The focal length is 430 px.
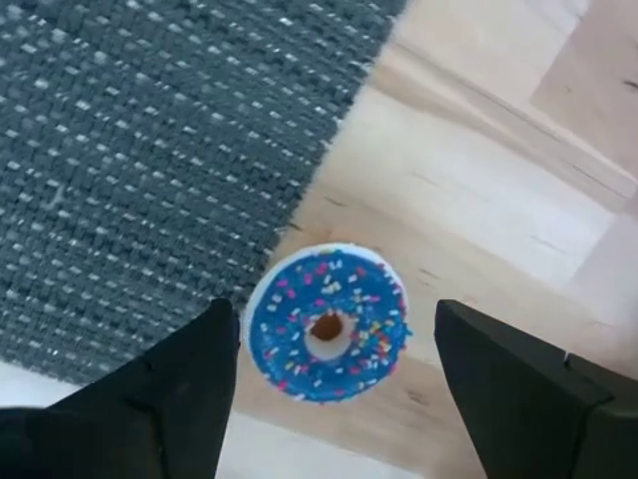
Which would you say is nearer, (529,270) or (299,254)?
(299,254)

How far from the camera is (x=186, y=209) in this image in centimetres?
12.2

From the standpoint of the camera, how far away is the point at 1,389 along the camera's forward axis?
128mm

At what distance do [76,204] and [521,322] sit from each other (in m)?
0.148

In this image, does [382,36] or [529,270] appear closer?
[382,36]

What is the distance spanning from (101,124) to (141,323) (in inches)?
2.33

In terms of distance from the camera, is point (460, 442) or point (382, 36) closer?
point (382, 36)

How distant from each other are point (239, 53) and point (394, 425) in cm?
13.4

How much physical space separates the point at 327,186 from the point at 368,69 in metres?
0.034

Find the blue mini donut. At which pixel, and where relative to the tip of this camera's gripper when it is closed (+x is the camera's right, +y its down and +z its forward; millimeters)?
[326, 323], offset (-4, 6, 19)

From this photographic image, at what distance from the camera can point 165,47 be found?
10.8 centimetres

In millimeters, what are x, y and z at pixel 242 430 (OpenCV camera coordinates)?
(-27, 66, 148)

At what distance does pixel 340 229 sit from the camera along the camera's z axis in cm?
13.2

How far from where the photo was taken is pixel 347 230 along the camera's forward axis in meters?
0.132

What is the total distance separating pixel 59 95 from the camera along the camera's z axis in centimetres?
10.7

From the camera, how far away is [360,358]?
12.7cm

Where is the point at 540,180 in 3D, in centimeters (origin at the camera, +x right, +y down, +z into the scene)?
(6.9, -1.9, 13.8)

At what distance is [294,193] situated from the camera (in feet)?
0.412
